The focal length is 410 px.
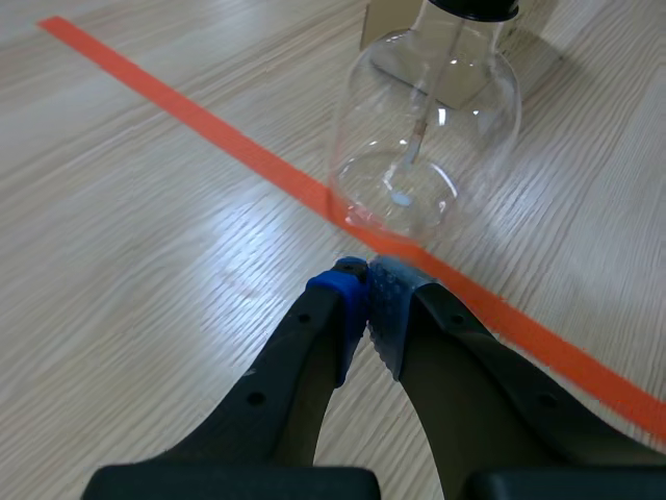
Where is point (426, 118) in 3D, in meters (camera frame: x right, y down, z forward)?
(0.039, -0.062, 0.179)

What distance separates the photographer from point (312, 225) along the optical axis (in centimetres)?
23.4

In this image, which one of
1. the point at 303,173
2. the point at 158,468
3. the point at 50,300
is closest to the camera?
the point at 158,468

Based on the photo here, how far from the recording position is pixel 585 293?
230mm

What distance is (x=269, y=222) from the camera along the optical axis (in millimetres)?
231

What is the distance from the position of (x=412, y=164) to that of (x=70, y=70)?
25.5 centimetres

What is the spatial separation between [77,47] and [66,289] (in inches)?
8.37

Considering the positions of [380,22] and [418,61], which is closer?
[418,61]

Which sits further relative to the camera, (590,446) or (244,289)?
(244,289)

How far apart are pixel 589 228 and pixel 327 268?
0.568 ft

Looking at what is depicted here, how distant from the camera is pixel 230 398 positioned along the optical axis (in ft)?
0.225

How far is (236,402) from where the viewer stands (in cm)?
6.7

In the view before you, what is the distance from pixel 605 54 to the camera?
0.395m

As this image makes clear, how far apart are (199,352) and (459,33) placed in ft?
0.564

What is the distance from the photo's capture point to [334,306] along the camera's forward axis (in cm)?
9.9

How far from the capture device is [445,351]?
88 millimetres

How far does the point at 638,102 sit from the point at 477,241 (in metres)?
0.244

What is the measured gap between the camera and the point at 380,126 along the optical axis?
0.188 metres

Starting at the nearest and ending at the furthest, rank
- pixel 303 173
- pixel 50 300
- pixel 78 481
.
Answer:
pixel 78 481
pixel 50 300
pixel 303 173

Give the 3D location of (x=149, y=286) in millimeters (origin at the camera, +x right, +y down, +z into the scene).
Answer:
(-92, 14, 201)

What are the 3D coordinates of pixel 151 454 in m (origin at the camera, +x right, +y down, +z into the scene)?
(-0.073, 0.078, 0.161)

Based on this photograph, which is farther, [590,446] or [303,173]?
[303,173]

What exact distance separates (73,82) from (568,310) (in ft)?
1.140
